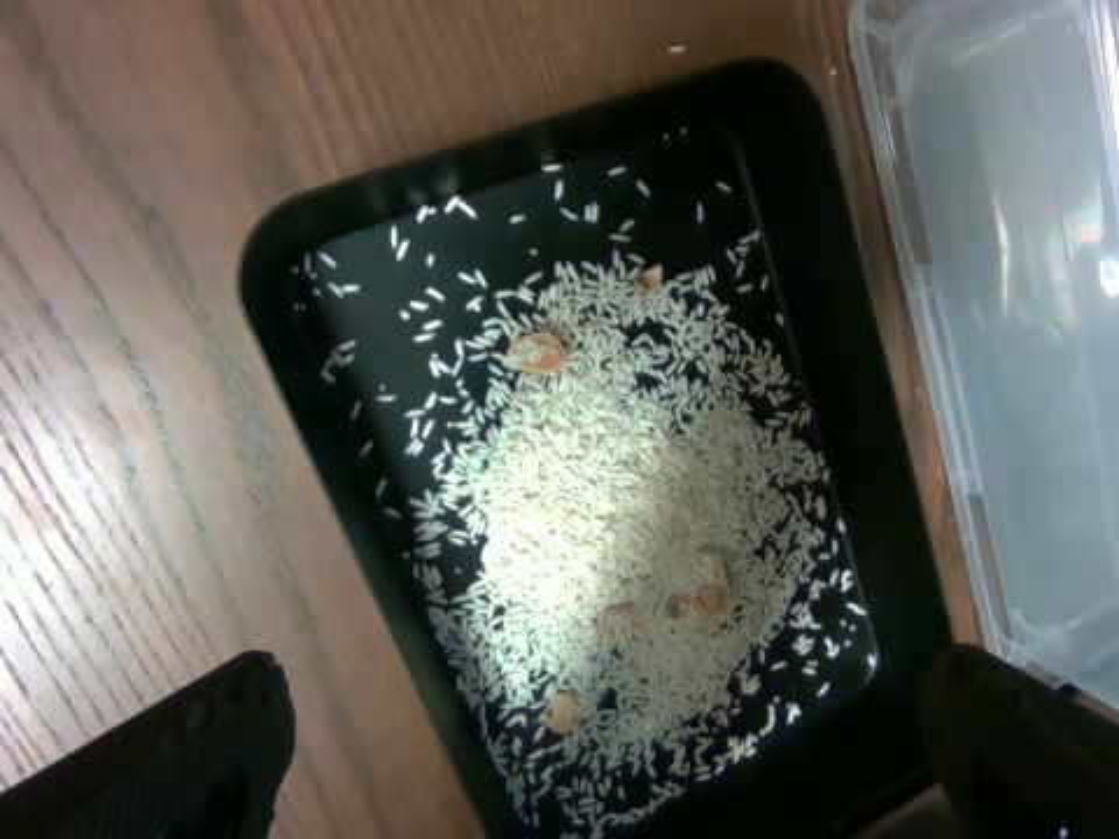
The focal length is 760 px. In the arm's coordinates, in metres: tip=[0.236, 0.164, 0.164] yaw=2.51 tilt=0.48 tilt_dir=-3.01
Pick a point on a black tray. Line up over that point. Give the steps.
Black tray: pixel (838, 767)
Going straight down, the gripper lands at: (422, 456)
Error right in the image ≈ 0.170 m
Error up in the image ≈ -0.144 m
Image right, in the arm's axes = (cos(yaw), sin(yaw)) = (cos(2.51), sin(2.51)) = (-0.807, 0.590)
Image up, in the arm's axes = (-sin(yaw), cos(yaw)) = (-0.590, -0.807)
Move = error right × image right + error up × image up = 0.170 × (-0.807, 0.590) + (-0.144) × (-0.590, -0.807) = (-0.052, 0.217) m
Goal = tip + move = (0.236, 0.164) + (-0.052, 0.217) = (0.184, 0.381) m
Length of the move = √((-0.052)² + 0.217²) = 0.223 m
Lined up already (within 0.02 m)? 0.223 ≥ 0.02, so no
